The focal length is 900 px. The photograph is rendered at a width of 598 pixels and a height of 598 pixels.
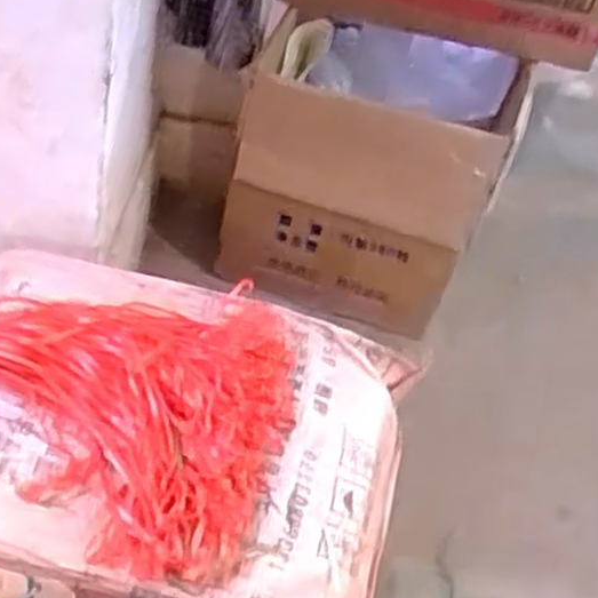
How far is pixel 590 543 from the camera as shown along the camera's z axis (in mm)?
1068

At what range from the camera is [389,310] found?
1256 millimetres

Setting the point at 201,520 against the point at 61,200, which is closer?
the point at 201,520

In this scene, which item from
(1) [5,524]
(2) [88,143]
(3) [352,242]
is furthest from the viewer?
(3) [352,242]

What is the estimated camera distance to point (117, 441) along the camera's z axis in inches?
29.50

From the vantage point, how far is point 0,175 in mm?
898

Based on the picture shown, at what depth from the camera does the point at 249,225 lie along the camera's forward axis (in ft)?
4.013

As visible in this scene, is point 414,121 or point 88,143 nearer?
point 88,143

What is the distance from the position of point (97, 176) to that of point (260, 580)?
0.449m

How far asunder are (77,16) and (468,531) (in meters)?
0.696

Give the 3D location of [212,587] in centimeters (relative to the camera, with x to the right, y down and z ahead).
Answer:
(-6.5, 21.5, 67.1)

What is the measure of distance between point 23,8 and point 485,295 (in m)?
0.817

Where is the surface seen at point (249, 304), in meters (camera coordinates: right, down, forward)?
(-0.050, 0.006, 0.911)

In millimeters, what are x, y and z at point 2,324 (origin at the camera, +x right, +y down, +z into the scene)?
(-270, 23, 800)

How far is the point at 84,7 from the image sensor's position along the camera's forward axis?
76.0cm

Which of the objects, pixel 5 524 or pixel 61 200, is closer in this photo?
pixel 5 524

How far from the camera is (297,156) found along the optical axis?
3.621ft

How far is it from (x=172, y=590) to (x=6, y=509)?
153mm

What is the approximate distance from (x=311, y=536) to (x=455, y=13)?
747mm

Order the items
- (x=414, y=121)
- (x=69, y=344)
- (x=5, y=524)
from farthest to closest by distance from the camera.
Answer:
(x=414, y=121) → (x=69, y=344) → (x=5, y=524)

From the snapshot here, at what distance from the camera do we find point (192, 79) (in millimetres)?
1190

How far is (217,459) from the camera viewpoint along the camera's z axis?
2.373 feet

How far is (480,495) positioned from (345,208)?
0.378 m
